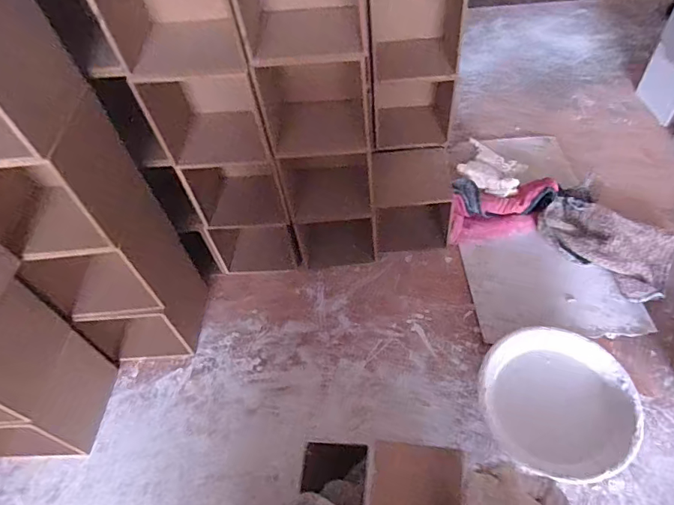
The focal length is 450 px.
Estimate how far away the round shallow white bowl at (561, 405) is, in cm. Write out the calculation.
Edge pixels: (479, 405), (642, 405)
Real size ≈ 18.9 cm
Apparent size = 642 - 479 = 163 px
Depth = focal length * real size / apparent size = 450 * 18.9 / 163 = 52.2 cm
